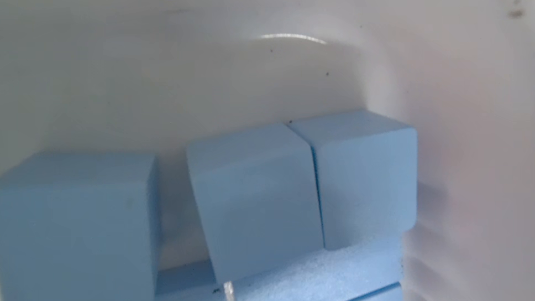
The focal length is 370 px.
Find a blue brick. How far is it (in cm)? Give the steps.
Location: (363, 146)
Endpoints: (317, 184), (416, 161)
Apparent size = √((416 − 317)² + (184 − 161)²) = 102 px
True size ≈ 2.8 cm
Distance from the camera = focal length × true size / apparent size = 370 × 2.8 / 102 = 10.2 cm
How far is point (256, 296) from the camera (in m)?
0.11
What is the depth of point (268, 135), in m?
0.10
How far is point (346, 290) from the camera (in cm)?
12.1
